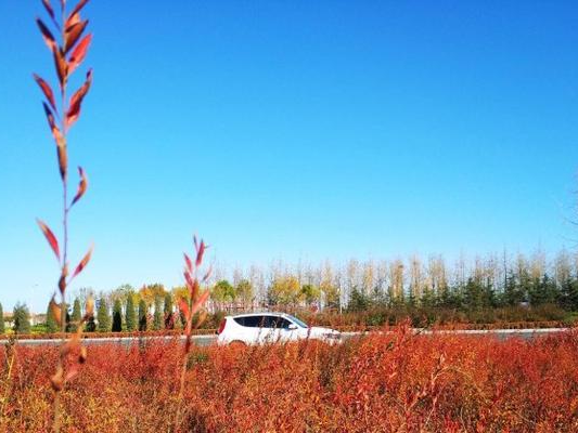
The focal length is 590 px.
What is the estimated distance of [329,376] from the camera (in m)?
6.55

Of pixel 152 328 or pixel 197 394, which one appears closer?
pixel 197 394

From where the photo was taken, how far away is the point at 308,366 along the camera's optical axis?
530cm

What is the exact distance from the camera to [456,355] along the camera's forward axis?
23.0ft

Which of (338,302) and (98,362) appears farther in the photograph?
(338,302)

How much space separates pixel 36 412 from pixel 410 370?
3661 millimetres

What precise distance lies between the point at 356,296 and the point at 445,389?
1081 inches

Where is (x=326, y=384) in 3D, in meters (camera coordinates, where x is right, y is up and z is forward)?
(0.39, -1.76, 6.15)

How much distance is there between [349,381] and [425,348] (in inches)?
200

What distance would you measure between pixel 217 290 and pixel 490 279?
58.6 feet

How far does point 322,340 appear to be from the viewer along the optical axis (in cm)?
850

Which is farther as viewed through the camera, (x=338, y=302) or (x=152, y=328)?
(x=338, y=302)

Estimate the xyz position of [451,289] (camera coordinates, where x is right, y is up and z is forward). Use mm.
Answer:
(9398, -4237, 34182)

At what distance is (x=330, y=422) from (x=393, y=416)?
15.6 inches

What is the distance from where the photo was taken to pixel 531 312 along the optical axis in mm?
26523

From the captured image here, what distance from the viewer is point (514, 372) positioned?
6754 millimetres

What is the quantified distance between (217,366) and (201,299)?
5640 millimetres

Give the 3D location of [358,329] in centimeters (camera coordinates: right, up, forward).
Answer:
(118, -193, 1003)

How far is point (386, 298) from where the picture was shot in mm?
34272

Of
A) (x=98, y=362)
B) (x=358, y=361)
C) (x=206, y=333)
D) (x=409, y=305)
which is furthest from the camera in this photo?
(x=409, y=305)

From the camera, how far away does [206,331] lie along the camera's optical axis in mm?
23938

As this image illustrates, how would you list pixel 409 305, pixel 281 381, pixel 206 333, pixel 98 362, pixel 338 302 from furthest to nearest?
pixel 338 302 > pixel 409 305 > pixel 206 333 > pixel 98 362 > pixel 281 381

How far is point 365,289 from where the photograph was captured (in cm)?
3711
